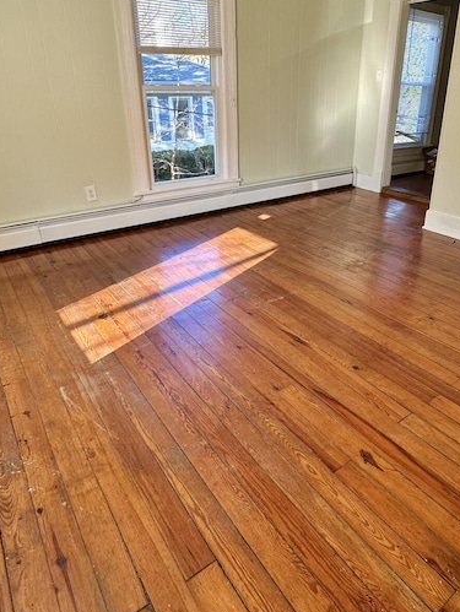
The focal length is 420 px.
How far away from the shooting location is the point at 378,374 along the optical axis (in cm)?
200

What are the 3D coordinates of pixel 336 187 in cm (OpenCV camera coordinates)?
(140, -157, 515)

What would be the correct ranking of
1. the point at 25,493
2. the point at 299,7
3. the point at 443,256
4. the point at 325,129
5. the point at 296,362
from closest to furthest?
the point at 25,493 < the point at 296,362 < the point at 443,256 < the point at 299,7 < the point at 325,129

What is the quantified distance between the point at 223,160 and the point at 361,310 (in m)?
2.46

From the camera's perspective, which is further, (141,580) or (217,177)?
(217,177)

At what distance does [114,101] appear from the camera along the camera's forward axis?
137 inches

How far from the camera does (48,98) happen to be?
3.24m

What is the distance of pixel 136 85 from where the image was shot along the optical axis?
3473 mm

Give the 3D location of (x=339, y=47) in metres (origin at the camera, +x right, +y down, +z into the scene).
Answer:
(1.27, -3.01, 4.41)

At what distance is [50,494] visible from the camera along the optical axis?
1.56m

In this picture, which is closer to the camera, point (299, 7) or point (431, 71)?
point (299, 7)

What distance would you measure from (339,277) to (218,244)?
1145mm

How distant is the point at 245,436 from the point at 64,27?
326 cm

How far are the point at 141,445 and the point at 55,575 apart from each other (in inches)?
18.8

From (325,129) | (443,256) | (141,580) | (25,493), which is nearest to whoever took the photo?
(141,580)

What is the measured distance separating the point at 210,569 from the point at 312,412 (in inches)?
28.2

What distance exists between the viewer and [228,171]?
4.29m

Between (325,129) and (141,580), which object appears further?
(325,129)

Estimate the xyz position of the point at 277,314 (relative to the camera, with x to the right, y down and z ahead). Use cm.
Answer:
(31, 3, 253)

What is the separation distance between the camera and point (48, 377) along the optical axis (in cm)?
211

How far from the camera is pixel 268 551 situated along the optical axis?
1334 millimetres

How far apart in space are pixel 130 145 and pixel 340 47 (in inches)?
109

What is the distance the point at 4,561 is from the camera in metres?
1.38
